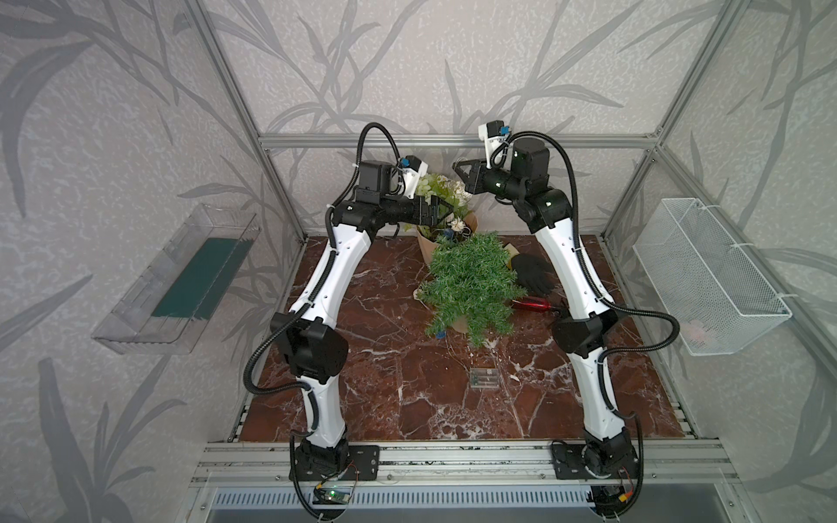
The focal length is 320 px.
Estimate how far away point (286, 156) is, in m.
1.020
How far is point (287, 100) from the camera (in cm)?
88.6
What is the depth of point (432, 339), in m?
0.956
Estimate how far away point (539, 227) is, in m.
0.594
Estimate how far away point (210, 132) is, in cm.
79.8
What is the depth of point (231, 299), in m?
0.884
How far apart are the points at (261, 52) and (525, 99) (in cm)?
69.3
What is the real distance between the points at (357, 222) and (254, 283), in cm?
60.9
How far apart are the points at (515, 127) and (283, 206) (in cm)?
81.9
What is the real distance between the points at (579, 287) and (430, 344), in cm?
51.7
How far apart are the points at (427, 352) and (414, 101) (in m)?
0.716
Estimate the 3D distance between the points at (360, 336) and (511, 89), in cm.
82.6
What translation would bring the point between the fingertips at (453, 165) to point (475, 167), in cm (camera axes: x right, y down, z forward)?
4.2, 3.1, -9.3
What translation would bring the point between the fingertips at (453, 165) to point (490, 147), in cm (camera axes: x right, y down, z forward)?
7.3, -1.3, -8.1
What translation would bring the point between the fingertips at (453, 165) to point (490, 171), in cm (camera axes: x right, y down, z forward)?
7.4, 3.6, -7.7
